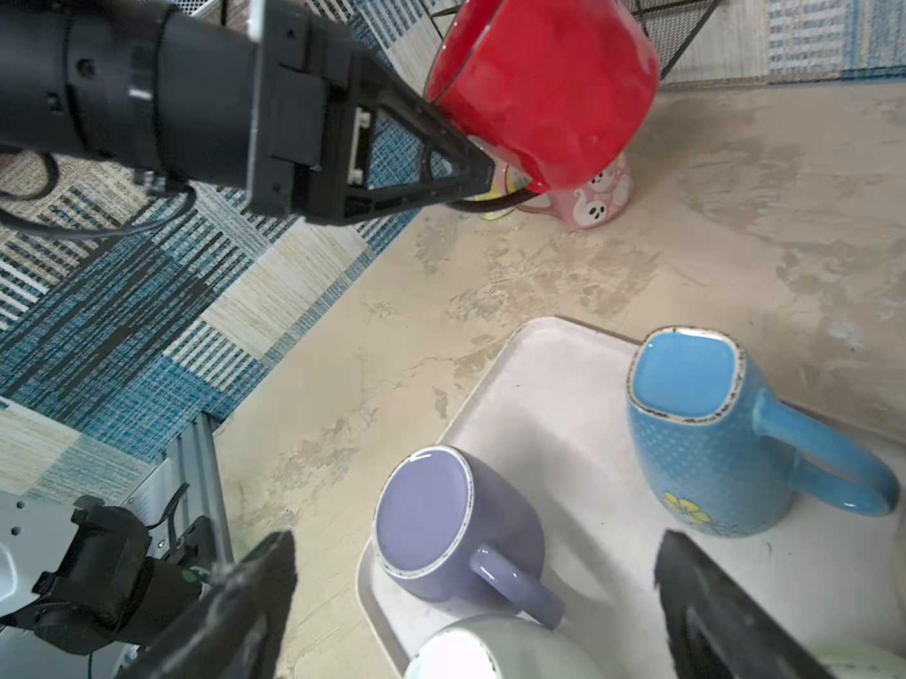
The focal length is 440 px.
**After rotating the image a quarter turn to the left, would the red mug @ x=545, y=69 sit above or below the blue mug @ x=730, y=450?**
below

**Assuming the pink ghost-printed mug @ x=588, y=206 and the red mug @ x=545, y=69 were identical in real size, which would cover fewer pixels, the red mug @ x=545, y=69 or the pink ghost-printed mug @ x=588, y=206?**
the pink ghost-printed mug

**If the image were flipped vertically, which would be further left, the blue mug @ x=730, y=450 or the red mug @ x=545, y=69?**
the red mug

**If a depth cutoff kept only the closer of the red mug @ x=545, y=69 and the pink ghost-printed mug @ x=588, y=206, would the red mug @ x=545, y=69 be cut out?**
no

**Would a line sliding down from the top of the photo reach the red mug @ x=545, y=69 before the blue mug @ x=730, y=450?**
yes

